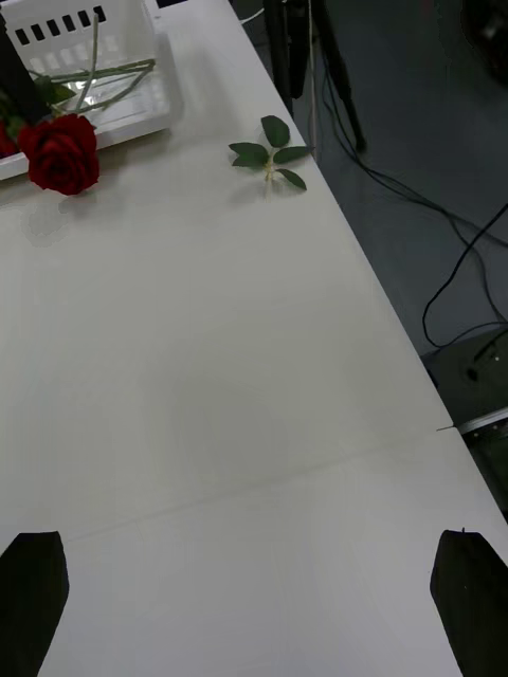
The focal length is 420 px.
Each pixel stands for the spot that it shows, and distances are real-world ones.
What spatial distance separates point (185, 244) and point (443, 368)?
2.406 ft

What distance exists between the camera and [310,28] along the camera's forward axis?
3.037 ft

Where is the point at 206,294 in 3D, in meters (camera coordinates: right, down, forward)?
(-0.047, -0.046, 0.436)

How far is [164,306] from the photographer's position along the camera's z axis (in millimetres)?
436

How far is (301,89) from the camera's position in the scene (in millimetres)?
1056

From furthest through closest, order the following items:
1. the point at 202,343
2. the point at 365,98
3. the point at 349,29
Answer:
the point at 349,29
the point at 365,98
the point at 202,343

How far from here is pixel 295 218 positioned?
47.1 cm

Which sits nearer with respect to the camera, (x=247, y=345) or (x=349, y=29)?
(x=247, y=345)

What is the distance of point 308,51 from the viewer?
3.130 ft

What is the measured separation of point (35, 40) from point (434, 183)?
51.41 inches

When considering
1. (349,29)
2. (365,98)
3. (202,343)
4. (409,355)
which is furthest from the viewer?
(349,29)

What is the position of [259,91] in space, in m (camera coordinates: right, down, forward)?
(0.012, -0.361, 0.599)

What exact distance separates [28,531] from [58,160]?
402 millimetres

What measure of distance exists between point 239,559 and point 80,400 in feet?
0.675

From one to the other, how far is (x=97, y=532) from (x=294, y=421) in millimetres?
185

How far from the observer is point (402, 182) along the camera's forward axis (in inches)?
59.36

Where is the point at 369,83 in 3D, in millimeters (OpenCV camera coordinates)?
(524, -1137, 1824)

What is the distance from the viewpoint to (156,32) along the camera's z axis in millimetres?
507

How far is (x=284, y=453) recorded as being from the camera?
1.135 ft

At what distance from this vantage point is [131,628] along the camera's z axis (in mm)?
299

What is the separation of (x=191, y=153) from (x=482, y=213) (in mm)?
1212

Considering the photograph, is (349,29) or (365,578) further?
(349,29)

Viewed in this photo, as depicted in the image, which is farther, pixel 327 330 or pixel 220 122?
pixel 220 122
